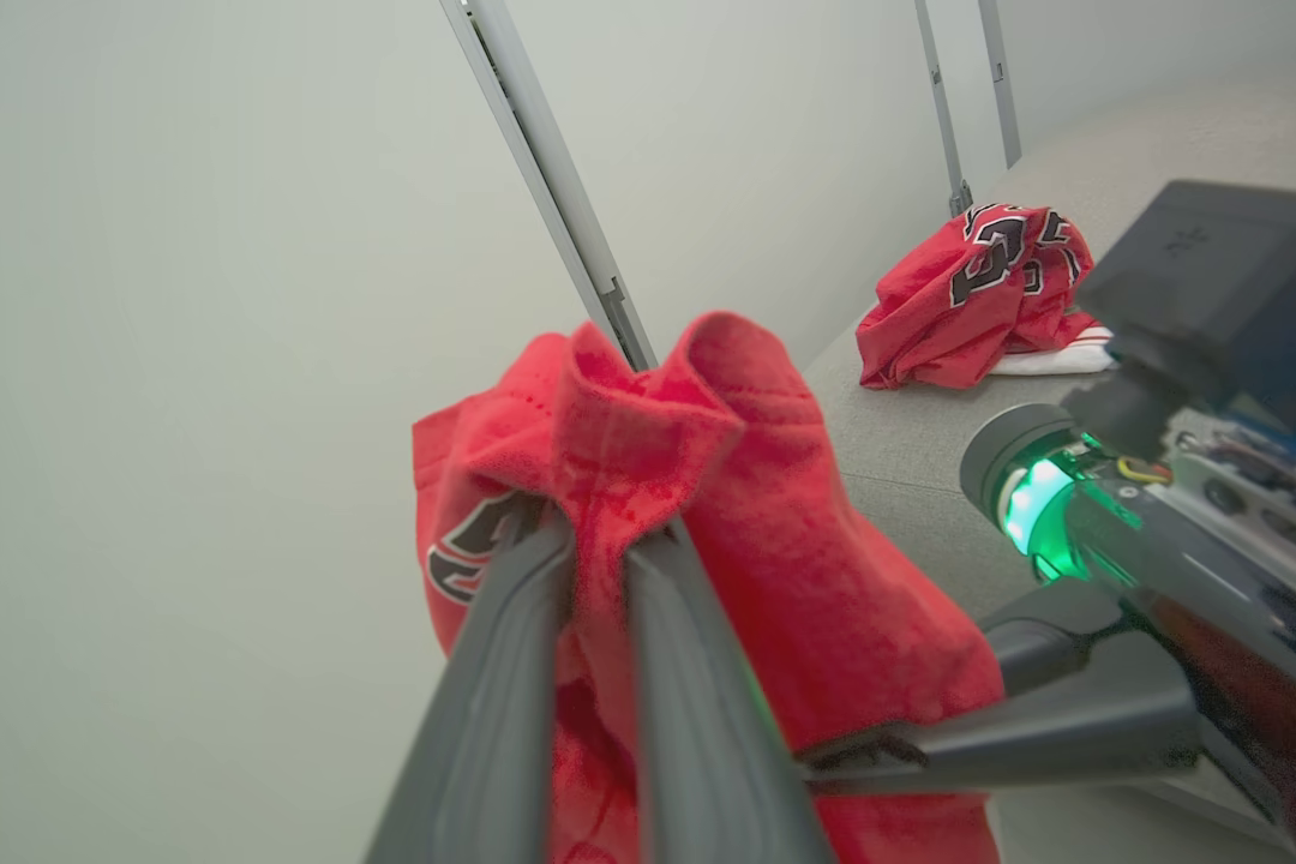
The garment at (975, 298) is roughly 119 mm across.
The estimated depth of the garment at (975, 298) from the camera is 453 mm.
